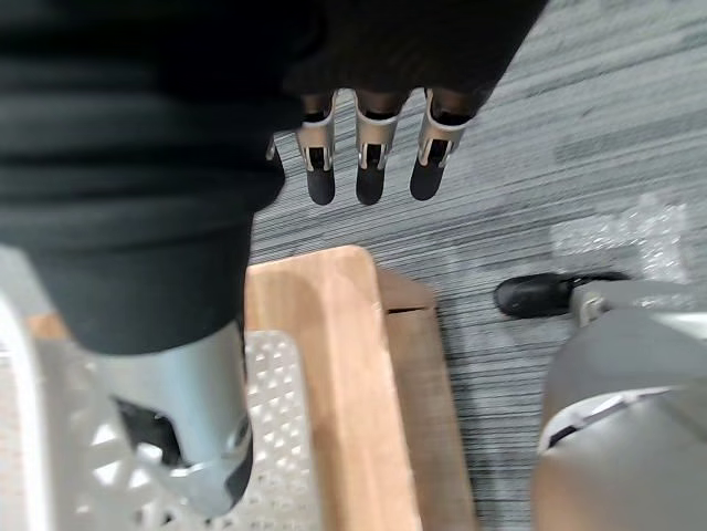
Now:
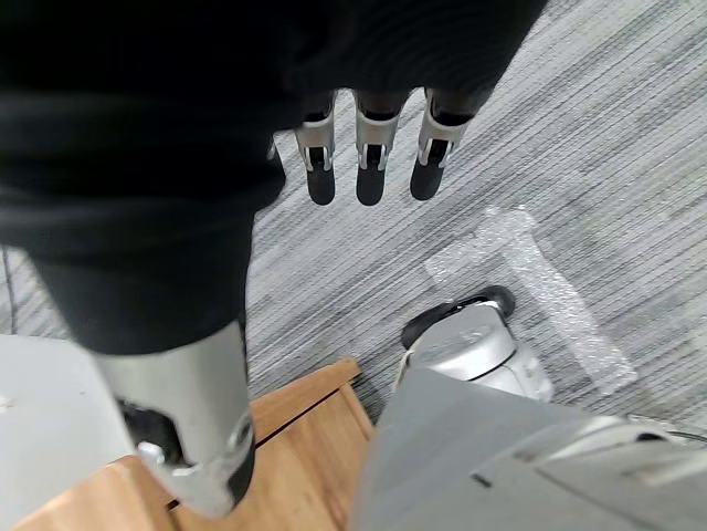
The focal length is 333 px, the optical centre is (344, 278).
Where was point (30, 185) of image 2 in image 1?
on the gripper
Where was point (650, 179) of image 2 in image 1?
out of view
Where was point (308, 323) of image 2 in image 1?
[400, 244]
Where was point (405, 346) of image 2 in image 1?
[496, 299]
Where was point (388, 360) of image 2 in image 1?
[469, 305]
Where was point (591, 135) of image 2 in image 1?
out of view
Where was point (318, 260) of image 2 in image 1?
hidden
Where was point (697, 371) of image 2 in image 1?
out of view
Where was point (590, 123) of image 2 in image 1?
out of view
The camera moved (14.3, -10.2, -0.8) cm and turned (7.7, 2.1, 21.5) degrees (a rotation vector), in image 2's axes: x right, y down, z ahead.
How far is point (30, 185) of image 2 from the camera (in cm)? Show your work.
In image 1: it moves with the camera, so can't triangulate
Estimated depth: about 4.3 cm
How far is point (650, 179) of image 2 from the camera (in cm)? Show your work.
In image 1: out of view, so can't triangulate
Estimated depth: about 50.7 cm
